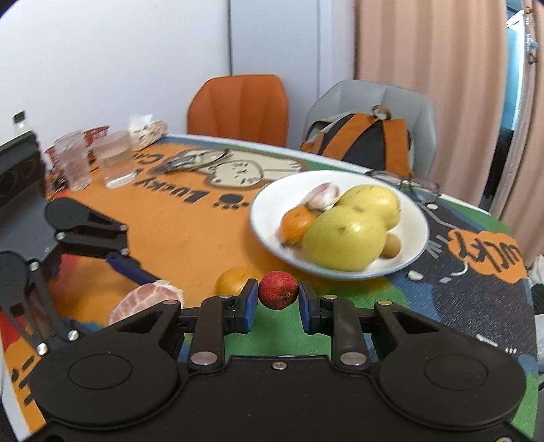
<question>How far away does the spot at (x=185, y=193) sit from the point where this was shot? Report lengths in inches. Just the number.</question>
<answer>15.7</answer>
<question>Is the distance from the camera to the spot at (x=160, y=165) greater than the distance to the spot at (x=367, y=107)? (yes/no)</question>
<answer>no</answer>
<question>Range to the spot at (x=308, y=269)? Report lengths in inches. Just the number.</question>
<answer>8.3</answer>
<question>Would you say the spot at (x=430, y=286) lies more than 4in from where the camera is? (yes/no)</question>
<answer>yes</answer>
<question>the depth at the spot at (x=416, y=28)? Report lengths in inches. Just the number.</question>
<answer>35.6</answer>
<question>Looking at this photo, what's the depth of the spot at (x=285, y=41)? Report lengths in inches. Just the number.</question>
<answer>36.4</answer>
